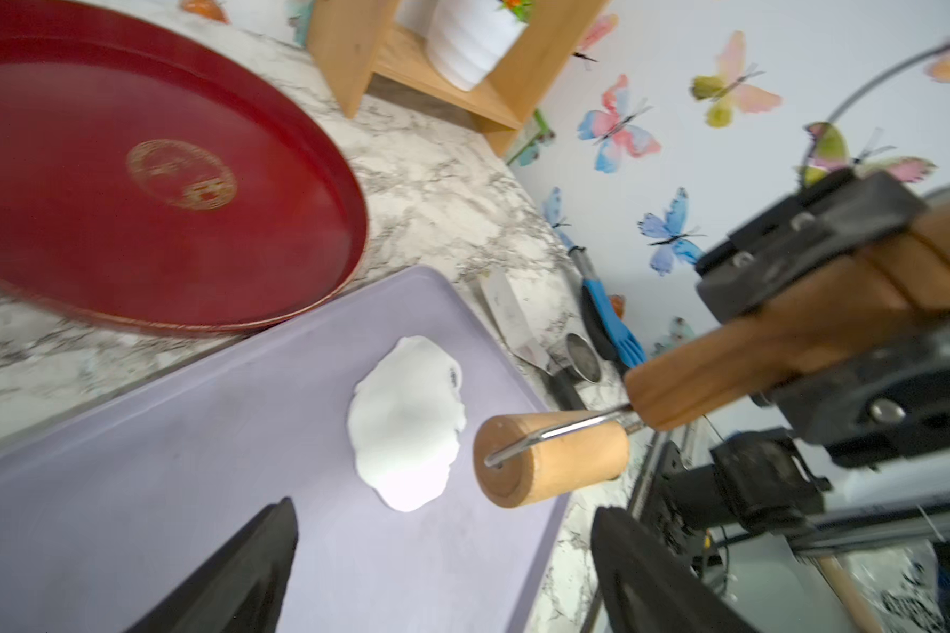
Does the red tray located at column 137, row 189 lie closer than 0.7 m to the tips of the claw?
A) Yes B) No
A

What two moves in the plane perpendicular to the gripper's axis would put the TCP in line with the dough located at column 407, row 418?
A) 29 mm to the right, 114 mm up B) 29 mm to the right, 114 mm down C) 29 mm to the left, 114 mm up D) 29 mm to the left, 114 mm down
D

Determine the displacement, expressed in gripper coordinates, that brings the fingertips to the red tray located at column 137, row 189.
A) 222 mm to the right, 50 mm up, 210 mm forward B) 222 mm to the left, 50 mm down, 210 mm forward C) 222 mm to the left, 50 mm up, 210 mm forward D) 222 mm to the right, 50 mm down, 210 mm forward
C

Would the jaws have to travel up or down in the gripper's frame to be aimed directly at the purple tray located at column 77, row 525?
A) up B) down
B

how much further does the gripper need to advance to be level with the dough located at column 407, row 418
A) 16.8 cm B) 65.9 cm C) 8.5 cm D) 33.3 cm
A

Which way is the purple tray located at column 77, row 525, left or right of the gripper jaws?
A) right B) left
B

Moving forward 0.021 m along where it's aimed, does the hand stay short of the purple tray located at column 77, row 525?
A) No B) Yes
B

